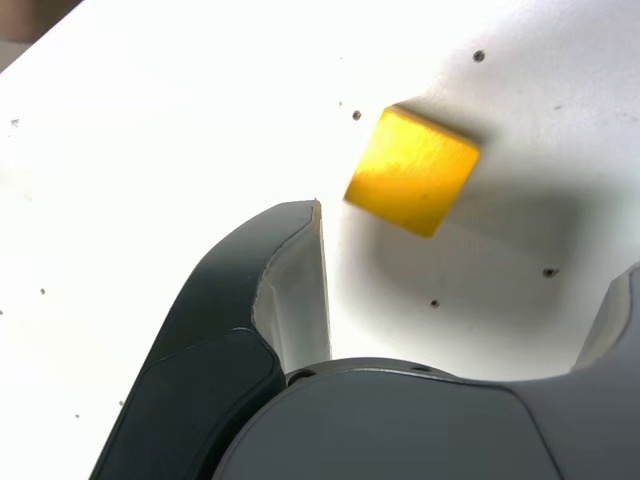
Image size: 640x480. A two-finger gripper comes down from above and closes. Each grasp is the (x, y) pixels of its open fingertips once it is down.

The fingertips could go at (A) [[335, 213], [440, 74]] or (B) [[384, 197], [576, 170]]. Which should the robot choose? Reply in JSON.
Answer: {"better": "A", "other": "finger_hits_object"}

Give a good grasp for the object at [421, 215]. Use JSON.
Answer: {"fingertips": [[349, 136], [476, 194]]}

